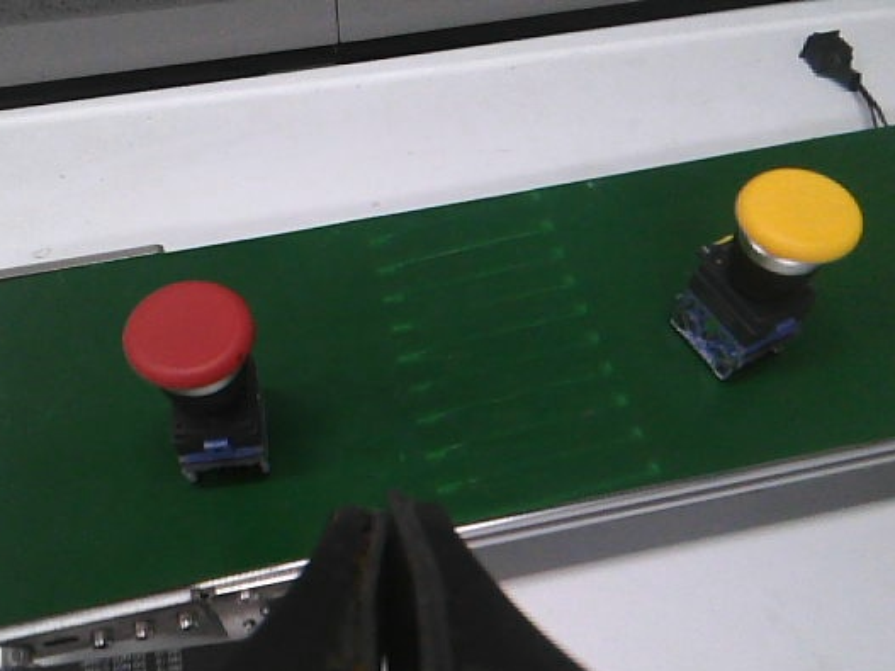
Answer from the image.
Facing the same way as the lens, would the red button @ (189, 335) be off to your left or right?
left
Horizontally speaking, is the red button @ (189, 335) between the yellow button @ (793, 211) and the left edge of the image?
yes
